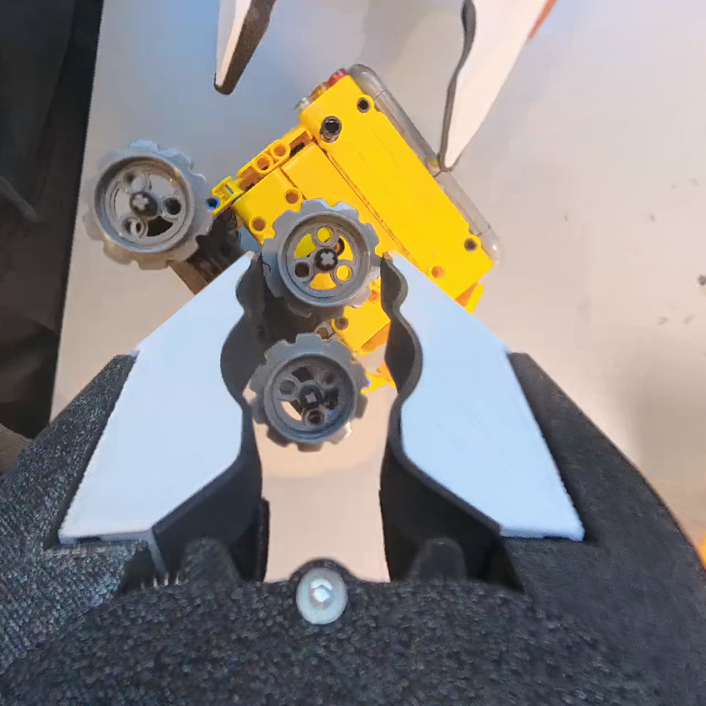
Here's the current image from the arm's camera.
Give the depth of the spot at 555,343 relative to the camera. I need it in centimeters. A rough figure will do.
About 26 centimeters.
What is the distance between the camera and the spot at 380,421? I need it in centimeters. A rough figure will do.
About 28 centimeters.
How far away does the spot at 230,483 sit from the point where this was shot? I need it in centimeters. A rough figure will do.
About 7 centimeters.
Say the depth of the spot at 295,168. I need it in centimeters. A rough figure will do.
About 16 centimeters.
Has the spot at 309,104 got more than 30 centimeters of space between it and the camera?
No.
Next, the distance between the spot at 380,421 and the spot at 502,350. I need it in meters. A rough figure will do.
About 0.18 meters.
